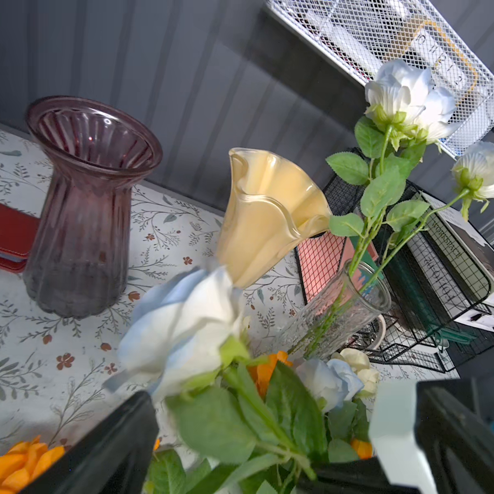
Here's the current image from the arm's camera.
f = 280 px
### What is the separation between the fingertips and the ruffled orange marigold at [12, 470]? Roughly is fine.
10 inches

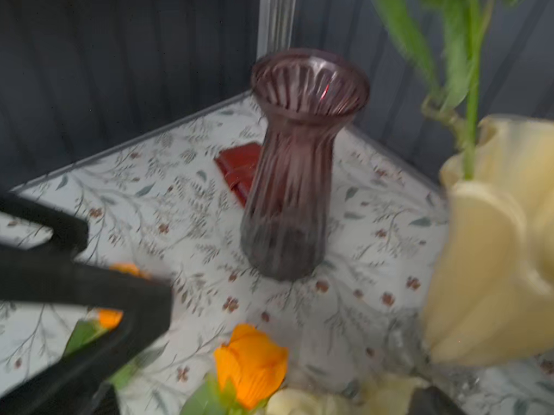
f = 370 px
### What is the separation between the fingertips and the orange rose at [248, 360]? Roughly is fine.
9 inches

